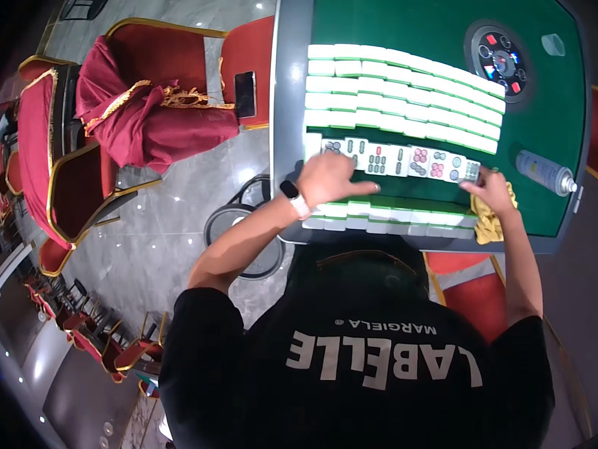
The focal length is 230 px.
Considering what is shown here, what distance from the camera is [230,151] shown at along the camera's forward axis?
1230 millimetres

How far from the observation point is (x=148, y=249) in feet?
5.51

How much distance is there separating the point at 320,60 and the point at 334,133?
0.465 ft

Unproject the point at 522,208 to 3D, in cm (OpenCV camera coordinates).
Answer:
(58.8, -4.6, 39.3)

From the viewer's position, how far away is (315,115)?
1.150ft

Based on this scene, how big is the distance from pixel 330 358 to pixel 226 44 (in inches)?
35.66

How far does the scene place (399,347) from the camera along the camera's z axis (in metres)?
0.20

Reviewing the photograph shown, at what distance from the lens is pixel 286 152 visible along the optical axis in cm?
43.3

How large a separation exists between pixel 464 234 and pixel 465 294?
554 millimetres

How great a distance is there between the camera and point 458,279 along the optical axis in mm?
1512

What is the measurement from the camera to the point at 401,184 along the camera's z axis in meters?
0.43

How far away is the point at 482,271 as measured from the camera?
135.9cm

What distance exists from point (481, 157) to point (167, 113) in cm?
74.1

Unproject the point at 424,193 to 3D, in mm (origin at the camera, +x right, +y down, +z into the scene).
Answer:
(274, -70, 451)

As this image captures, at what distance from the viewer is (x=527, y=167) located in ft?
1.04

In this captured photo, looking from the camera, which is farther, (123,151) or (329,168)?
(123,151)

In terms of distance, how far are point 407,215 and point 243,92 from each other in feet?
2.11

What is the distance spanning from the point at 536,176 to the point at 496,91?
0.745 feet

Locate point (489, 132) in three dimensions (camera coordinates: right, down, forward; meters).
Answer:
(0.356, -0.181, 0.300)
